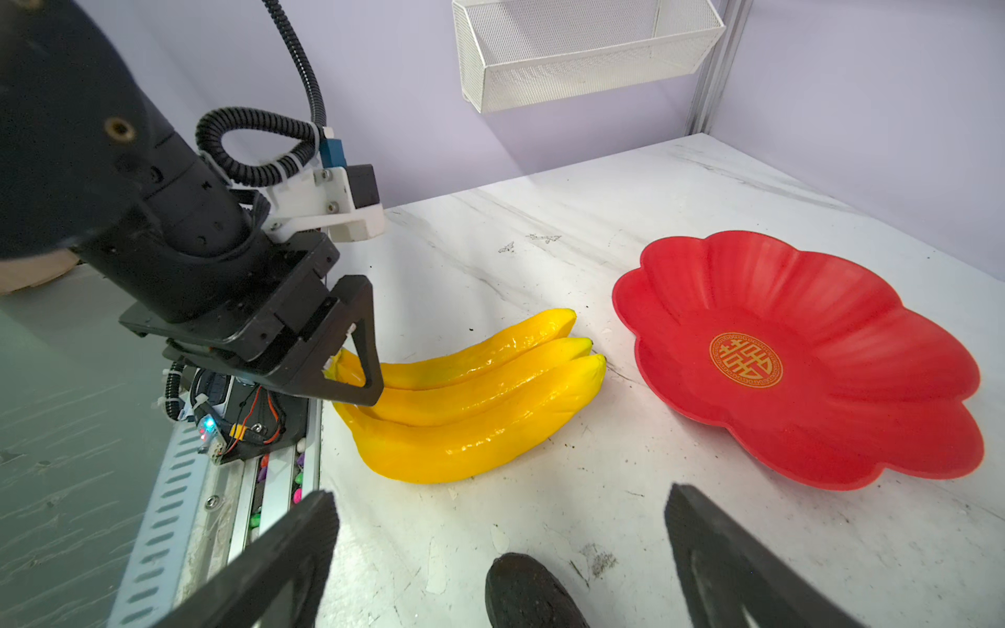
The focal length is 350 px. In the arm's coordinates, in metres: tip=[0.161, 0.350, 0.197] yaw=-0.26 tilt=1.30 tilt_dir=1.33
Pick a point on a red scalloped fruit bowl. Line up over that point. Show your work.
Red scalloped fruit bowl: at (783, 347)
Where the gripper would land: (508, 608)
Offset right in the image ≈ 0.266 m
Offset up in the image ≈ 0.182 m
Image right, in the arm's axes = (cos(yaw), sin(yaw)) = (cos(-0.26), sin(-0.26)) = (0.966, -0.257)
Image up, in the arm's axes = (-sin(yaw), cos(yaw)) = (0.257, 0.966)
Move = offset right × image right + offset up × image up = 0.266 × (0.966, -0.257) + 0.182 × (0.257, 0.966) = (0.304, 0.107) m
Target = tip + move = (0.161, 0.350) + (0.304, 0.107) = (0.465, 0.457) m
Distance to move = √(0.304² + 0.107²) = 0.322 m
Lined up already (within 0.02 m)? 0.322 ≥ 0.02, so no
